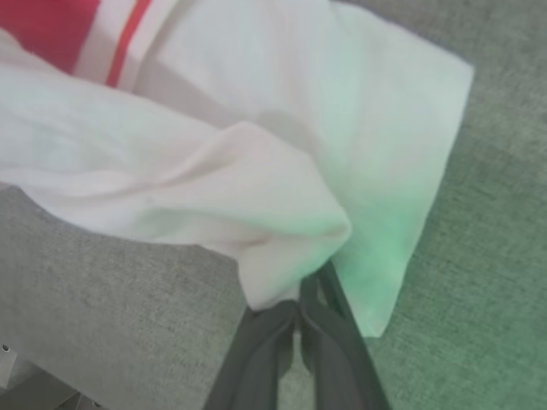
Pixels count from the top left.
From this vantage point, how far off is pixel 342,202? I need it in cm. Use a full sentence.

The distance between the lens and pixel 342,202 is 9.4 cm.

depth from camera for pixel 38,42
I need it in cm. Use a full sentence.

In camera coordinates, pixel 38,42 has a depth of 10.7 cm.

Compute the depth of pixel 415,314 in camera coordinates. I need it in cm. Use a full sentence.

The estimated depth of pixel 415,314 from the camera is 10.1 cm.

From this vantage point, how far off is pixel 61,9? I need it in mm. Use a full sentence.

In this image, the depth of pixel 61,9 is roughly 101 mm.

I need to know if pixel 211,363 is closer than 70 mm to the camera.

No.

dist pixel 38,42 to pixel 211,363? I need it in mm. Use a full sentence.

The distance of pixel 38,42 from pixel 211,363 is about 105 mm.

